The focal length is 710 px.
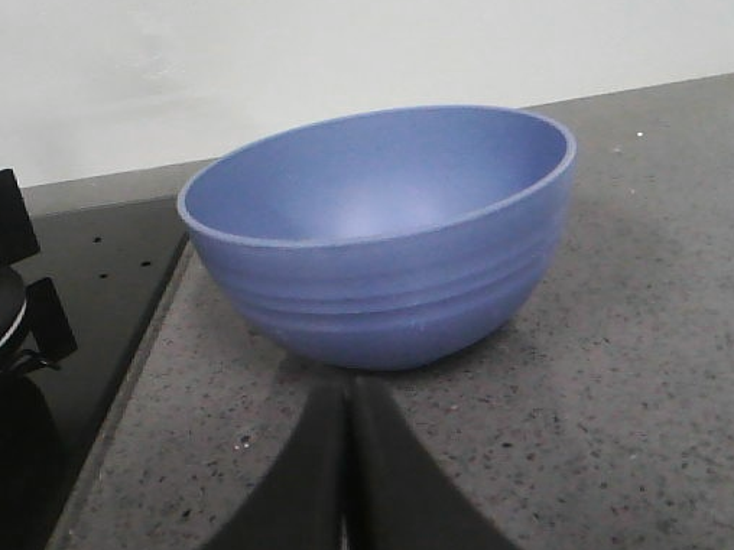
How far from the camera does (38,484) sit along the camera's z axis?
236 mm

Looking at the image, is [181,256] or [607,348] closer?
[607,348]

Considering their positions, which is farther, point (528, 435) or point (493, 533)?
point (528, 435)

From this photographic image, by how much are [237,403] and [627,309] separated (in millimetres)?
157

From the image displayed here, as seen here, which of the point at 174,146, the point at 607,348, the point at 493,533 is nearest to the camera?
the point at 493,533

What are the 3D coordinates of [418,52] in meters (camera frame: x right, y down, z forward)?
(0.042, -0.181, 0.568)

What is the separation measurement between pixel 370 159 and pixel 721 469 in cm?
19.6

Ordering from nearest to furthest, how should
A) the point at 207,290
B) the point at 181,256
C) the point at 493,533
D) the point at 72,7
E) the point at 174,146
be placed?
the point at 493,533
the point at 207,290
the point at 181,256
the point at 72,7
the point at 174,146

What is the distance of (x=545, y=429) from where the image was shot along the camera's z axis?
0.761ft

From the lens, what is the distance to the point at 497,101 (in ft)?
1.944

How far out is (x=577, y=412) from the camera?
9.32 inches

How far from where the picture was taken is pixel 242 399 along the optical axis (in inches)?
10.68

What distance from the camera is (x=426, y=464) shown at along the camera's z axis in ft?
0.288

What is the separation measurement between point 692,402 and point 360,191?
0.171 metres

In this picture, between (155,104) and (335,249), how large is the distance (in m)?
0.420

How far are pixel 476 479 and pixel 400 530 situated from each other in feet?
0.492

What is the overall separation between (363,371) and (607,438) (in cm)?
9.1

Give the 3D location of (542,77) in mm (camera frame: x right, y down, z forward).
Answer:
(146, -165, 587)

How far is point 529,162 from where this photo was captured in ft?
0.934

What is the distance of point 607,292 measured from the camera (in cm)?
29.9

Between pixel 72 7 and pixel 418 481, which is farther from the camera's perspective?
pixel 72 7

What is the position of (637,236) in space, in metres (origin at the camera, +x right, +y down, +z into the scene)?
(0.129, -0.019, 0.341)

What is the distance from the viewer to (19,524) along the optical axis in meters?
0.220
